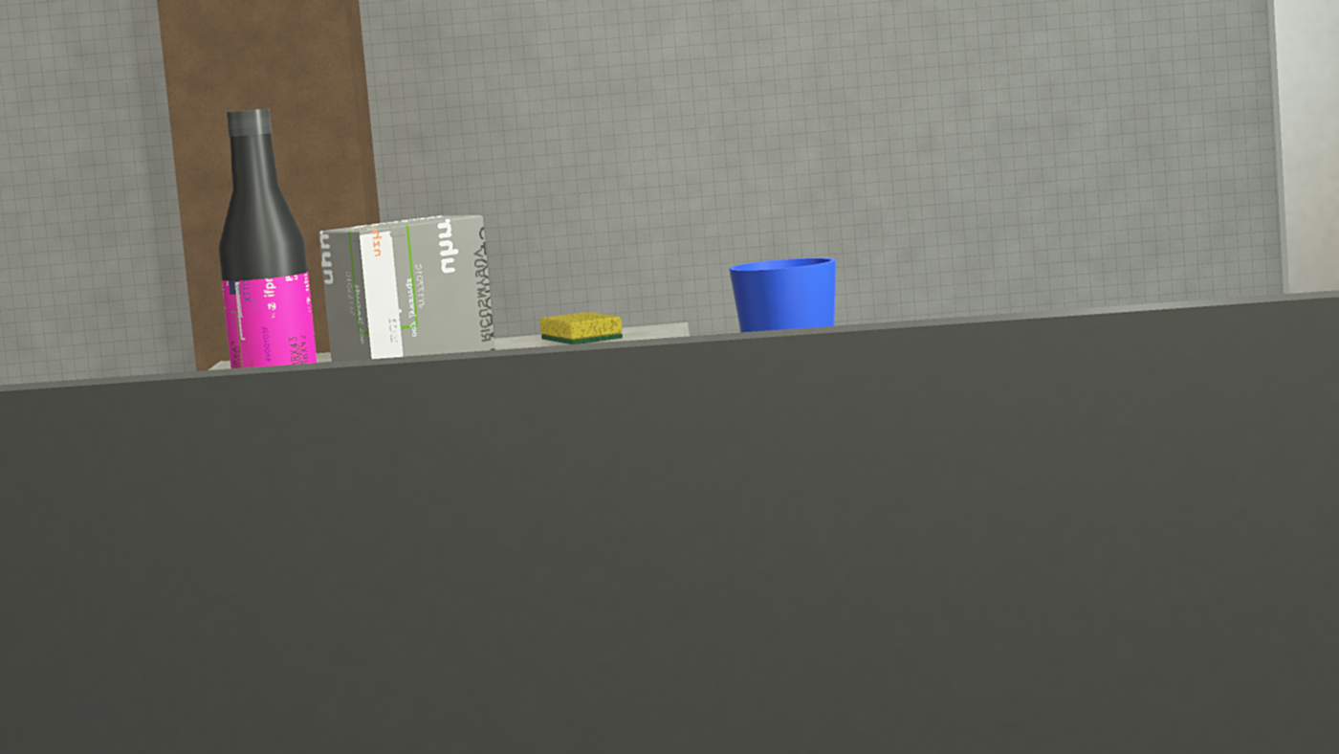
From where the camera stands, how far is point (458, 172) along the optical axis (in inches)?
172.92

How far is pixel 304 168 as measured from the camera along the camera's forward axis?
145.27 inches

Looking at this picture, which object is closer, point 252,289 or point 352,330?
point 352,330

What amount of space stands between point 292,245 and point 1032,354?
1.017 m

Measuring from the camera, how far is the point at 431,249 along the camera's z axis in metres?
1.323

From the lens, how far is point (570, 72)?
14.347 ft

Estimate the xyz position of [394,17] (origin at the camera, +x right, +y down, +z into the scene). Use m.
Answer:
(-0.464, -0.606, 4.359)

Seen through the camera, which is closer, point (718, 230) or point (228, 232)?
point (228, 232)

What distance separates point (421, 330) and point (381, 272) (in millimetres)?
39

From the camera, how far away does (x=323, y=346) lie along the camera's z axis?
146.51 inches

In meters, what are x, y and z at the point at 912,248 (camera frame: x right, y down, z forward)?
(0.416, -0.220, 4.415)

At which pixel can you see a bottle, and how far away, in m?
(262,256), 1.783 m

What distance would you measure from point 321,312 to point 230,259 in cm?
193.5

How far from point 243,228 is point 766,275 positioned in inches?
15.04

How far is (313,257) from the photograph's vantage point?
145.89 inches

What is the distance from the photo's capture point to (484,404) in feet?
2.878

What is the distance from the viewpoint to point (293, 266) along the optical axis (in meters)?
1.795

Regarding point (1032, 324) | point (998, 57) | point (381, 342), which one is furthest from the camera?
point (998, 57)
